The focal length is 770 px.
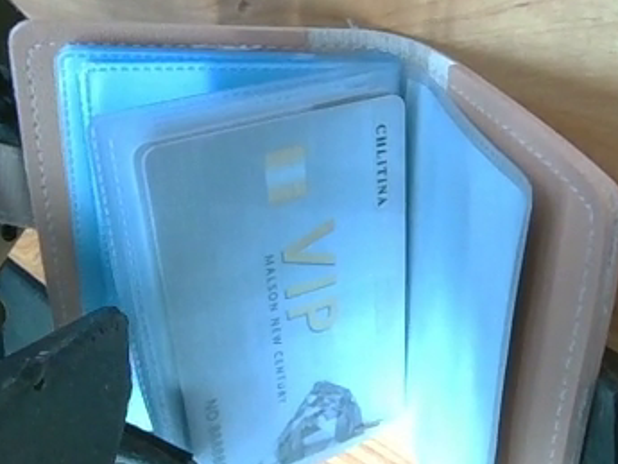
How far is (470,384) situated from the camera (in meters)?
0.14

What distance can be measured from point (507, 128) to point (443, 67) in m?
0.03

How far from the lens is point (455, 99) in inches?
5.51

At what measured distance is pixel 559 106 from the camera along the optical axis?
13.8 centimetres

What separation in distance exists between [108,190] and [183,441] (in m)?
0.05

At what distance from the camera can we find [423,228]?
0.15 metres

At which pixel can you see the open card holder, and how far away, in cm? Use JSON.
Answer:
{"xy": [570, 346], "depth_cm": 11.0}

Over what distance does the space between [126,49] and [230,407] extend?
72 mm

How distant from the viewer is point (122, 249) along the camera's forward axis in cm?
14.1

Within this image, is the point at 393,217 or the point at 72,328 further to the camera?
the point at 393,217

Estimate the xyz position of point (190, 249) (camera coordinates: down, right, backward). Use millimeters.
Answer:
(3, -21, -141)

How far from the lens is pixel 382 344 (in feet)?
0.54

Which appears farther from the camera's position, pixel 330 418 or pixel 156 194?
pixel 330 418

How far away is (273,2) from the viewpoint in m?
0.19

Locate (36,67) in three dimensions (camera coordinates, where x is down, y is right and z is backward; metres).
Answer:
(-0.030, -0.049, -0.142)

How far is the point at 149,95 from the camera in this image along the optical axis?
141mm

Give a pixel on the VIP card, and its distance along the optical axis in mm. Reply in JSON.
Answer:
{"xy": [282, 301], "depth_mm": 152}

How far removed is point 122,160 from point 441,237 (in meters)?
0.06
